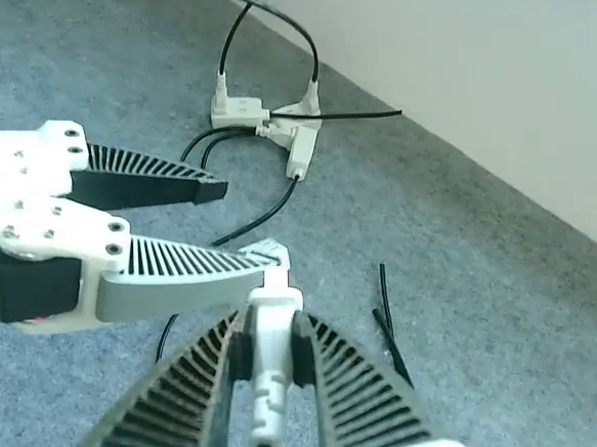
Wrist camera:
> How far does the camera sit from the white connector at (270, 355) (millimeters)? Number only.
117
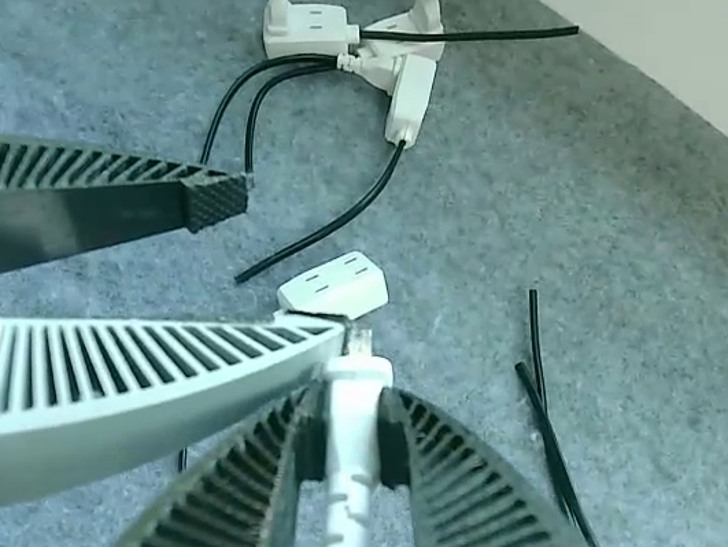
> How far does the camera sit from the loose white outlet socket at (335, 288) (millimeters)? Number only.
296
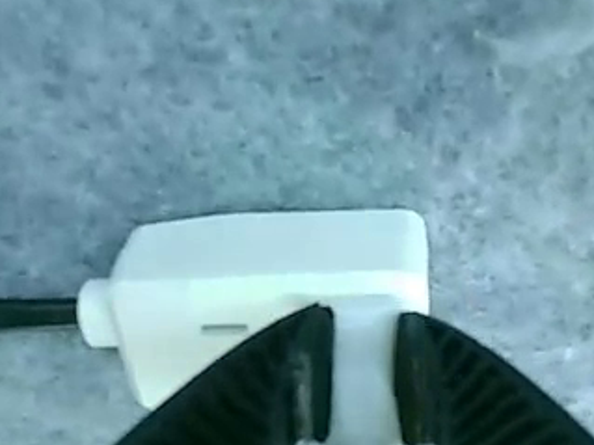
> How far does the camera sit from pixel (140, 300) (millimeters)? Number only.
131
